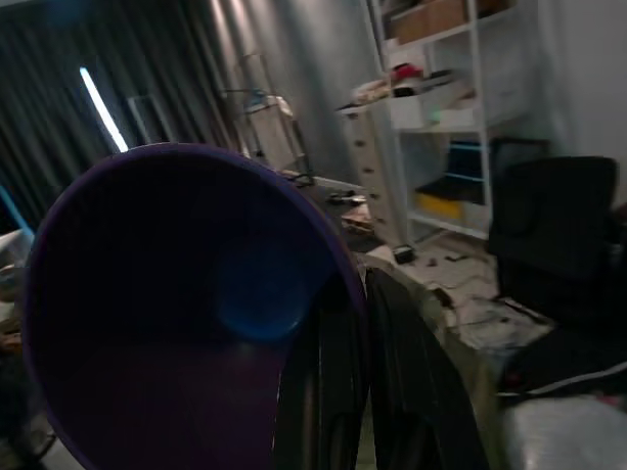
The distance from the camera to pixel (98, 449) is 3.6 in.
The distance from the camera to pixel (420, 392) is 2.7 in.
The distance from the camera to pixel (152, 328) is 5.2 in.
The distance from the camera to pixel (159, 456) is 4.1 in.
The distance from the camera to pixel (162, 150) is 3.1 in.
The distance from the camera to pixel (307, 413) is 2.6 in.
